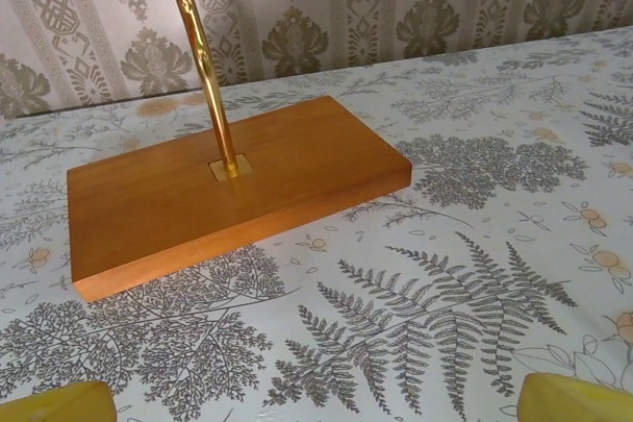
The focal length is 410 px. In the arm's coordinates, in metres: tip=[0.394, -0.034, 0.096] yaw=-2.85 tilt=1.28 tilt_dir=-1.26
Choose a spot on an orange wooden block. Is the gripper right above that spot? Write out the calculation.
Orange wooden block: pixel (222, 193)
Where the gripper would land: below the image
Error right in the image ≈ -0.060 m
Error up in the image ≈ 0.167 m
Image right, in the arm's axes = (cos(yaw), sin(yaw)) = (cos(-2.85), sin(-2.85)) = (-0.958, -0.287)
Image up, in the arm's axes = (-sin(yaw), cos(yaw)) = (0.287, -0.958)
Move = error right * image right + error up * image up = -0.060 * (-0.958, -0.287) + 0.167 * (0.287, -0.958) = (0.105, -0.143) m
Target = tip + move = (0.394, -0.034) + (0.105, -0.143) = (0.499, -0.177) m
Length of the move = sqrt(0.105^2 + (-0.143)^2) = 0.177 m
Lined up (within 0.02 m)? 0.177 >= 0.02, so no
